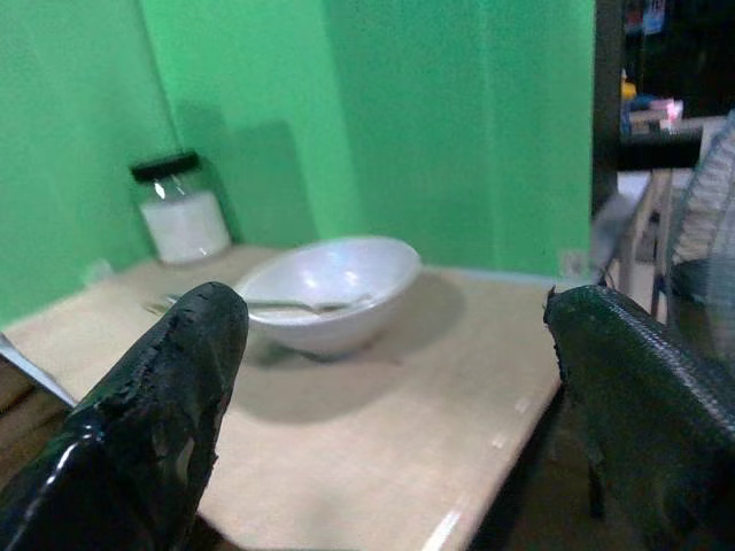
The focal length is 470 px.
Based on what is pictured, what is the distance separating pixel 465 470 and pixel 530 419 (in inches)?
2.07

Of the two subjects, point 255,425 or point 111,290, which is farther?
point 111,290

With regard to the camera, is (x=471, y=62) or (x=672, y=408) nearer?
(x=672, y=408)

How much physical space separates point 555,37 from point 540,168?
0.094 metres

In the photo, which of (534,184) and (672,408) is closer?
(672,408)

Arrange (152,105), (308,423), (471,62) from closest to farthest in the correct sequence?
1. (308,423)
2. (471,62)
3. (152,105)

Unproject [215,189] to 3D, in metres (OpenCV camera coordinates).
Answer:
(-0.227, -0.121, 0.686)

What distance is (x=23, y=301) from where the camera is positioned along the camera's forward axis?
1.976ft

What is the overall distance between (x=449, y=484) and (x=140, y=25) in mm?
720

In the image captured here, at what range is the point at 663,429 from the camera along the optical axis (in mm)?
64

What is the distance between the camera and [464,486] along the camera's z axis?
23.6 cm

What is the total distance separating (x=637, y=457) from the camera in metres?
0.070

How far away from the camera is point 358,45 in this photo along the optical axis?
0.432m

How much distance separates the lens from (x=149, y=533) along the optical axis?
6.3cm

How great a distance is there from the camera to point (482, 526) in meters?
0.221

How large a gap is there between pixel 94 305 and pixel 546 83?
567 millimetres

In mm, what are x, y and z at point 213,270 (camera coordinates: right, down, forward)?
(-207, -2, 615)

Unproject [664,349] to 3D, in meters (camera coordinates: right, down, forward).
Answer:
(0.044, 0.012, 0.068)

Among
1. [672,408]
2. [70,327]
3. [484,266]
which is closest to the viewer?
[672,408]

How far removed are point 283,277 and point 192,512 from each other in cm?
35.6

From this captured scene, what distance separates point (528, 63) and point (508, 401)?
0.801 ft

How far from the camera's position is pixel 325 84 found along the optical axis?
47.6cm

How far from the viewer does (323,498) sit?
0.802ft
